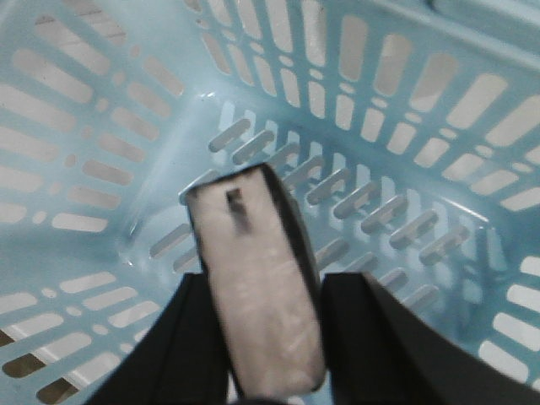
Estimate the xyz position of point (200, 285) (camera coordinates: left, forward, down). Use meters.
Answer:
(0.017, 0.106, 0.024)

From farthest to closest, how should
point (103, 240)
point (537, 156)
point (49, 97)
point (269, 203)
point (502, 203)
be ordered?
point (103, 240), point (502, 203), point (49, 97), point (537, 156), point (269, 203)

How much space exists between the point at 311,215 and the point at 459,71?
0.162 metres

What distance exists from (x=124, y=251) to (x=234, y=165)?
0.109 meters

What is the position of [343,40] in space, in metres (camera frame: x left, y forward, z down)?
(-0.034, 0.188, -0.068)

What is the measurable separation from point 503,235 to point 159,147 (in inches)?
9.81

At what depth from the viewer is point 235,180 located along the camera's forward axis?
0.098m

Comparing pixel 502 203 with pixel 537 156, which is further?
pixel 502 203

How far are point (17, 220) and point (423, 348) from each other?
22.8cm

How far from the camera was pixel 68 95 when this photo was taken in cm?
22.4

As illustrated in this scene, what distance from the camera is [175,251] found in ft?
1.044

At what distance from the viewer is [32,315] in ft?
0.712

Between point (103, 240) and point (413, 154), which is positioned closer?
point (413, 154)

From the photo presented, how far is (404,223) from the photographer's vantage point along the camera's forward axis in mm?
295

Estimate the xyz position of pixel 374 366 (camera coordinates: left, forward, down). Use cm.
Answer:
(-2.0, 7.9, 3.3)

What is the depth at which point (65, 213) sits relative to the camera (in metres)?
0.265

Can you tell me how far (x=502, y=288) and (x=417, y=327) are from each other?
222mm

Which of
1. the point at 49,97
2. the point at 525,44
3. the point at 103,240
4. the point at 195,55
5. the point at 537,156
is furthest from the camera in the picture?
the point at 103,240

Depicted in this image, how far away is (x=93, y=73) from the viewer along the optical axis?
230 millimetres

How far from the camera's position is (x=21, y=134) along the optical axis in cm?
21.0

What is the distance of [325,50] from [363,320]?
0.148 meters

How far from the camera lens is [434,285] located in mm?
283
